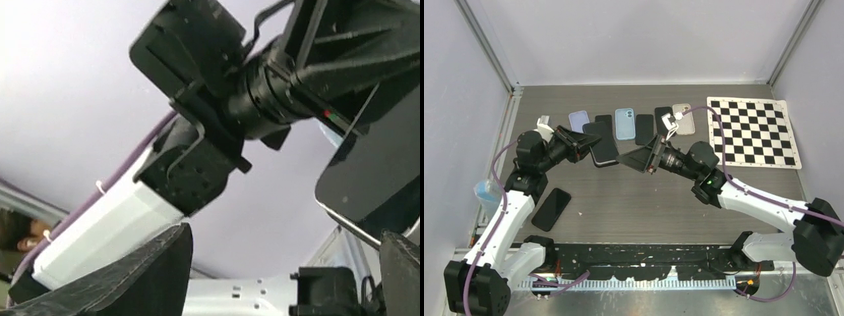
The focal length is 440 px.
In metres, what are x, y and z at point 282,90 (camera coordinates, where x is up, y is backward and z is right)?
(0.042, -0.277, 0.047)

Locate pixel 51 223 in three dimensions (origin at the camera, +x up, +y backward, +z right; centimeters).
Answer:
(-11.4, -80.4, -26.4)

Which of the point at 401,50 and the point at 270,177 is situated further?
the point at 270,177

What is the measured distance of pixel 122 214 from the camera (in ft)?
1.301

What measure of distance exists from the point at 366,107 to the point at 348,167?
0.033 meters

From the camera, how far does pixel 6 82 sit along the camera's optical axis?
2.405ft

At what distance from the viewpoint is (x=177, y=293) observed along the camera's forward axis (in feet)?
0.439

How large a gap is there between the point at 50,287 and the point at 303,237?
0.470 metres

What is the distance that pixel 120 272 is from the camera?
0.343ft

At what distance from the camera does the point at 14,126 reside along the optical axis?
2.502 feet

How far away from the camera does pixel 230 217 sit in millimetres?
794

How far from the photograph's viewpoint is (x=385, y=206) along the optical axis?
0.161m

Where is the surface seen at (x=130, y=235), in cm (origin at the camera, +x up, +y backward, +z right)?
(-7.1, -41.1, -6.9)

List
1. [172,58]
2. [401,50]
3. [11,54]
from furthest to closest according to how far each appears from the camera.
[11,54]
[172,58]
[401,50]

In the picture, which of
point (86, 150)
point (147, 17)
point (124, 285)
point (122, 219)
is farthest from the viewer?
point (86, 150)

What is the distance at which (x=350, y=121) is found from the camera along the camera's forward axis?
0.231 m

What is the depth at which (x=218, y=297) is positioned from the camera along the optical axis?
1.534 ft

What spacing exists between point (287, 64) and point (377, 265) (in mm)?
478

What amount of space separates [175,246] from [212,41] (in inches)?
7.93

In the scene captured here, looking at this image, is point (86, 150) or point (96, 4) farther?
point (86, 150)

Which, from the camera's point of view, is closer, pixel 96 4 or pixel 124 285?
pixel 124 285

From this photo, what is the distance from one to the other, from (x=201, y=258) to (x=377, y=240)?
705mm

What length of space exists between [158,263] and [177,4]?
0.220 m
